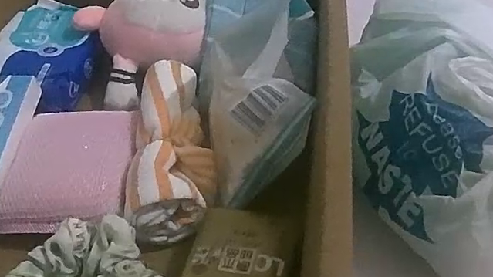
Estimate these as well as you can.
The way the striped orange towel located at (171, 176) must go, vertically in the frame, to land at the pink plush toy is up.
To bring the striped orange towel located at (171, 176) to the horizontal middle of the image, push it to the right.
